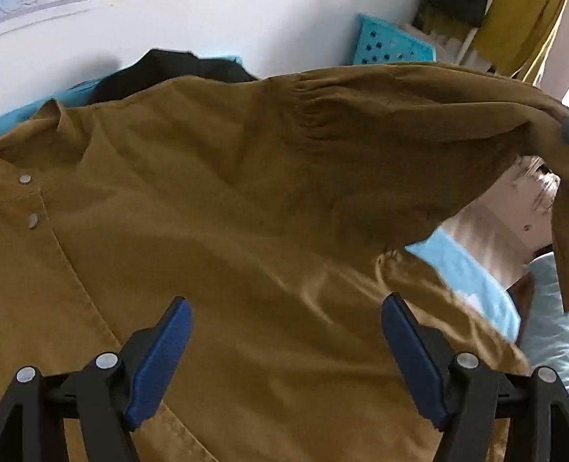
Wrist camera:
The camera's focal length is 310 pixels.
distance from camera to the point at 370,58 (centimetres): 66.0
distance from camera to the point at 509,277 (centimetres): 166.9
distance from camera to the point at 299,13 (centimetres): 46.9
distance from camera to the point at 462,380 (centimetres): 6.2
distance from camera to the point at 285,420 (centimetres): 16.5
distance from camera to the point at 194,194 (centimetres): 23.6
